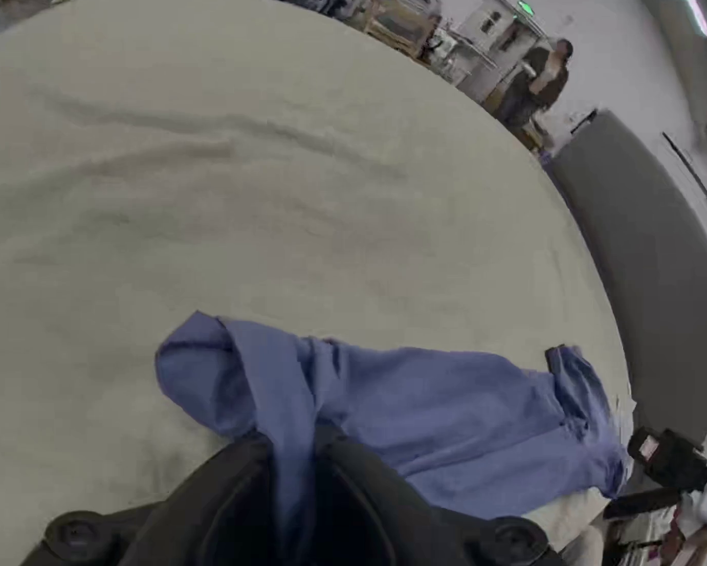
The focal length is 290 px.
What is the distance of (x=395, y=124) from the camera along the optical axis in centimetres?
42.0

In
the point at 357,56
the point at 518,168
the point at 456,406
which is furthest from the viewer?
the point at 518,168

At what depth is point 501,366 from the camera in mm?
210

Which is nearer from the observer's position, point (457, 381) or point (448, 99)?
point (457, 381)

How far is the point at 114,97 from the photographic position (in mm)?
188

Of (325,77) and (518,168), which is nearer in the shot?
(325,77)

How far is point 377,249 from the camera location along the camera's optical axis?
0.25 m

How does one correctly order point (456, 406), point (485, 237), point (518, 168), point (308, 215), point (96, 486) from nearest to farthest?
point (96, 486) → point (456, 406) → point (308, 215) → point (485, 237) → point (518, 168)

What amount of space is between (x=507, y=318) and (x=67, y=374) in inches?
15.70

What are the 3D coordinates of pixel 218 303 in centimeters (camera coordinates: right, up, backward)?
(-8.1, -1.2, -16.1)

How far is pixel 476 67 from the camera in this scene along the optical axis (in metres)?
4.80

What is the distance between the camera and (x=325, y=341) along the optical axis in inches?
7.35

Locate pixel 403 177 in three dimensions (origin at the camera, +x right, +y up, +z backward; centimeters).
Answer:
(6.3, 12.6, -33.6)

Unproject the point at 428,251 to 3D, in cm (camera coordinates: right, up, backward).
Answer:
(7.7, 3.2, -28.9)

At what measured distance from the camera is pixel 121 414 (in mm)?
106

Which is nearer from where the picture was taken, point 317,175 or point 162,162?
point 162,162

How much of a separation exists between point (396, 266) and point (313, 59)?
0.46 metres

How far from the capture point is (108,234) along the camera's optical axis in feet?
0.46

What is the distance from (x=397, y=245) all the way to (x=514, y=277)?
0.707 ft

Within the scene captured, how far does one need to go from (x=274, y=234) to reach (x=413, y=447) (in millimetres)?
171

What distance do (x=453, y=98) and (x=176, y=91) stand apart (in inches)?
36.64

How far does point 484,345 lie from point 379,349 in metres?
0.13

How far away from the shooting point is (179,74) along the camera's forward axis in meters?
0.25
